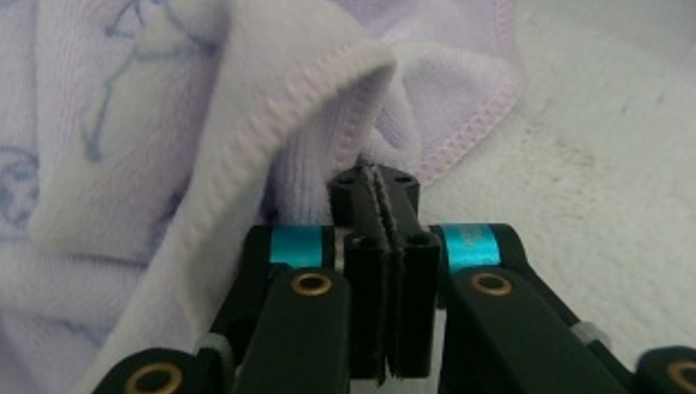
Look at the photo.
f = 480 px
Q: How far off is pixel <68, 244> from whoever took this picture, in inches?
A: 3.3 in
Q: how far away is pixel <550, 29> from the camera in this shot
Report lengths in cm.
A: 14.3 cm
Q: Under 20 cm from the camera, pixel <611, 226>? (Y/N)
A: Y
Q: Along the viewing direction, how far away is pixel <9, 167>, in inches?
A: 3.4 in
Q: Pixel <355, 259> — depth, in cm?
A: 7.6 cm
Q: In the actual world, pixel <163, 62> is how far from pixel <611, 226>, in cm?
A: 10.4 cm
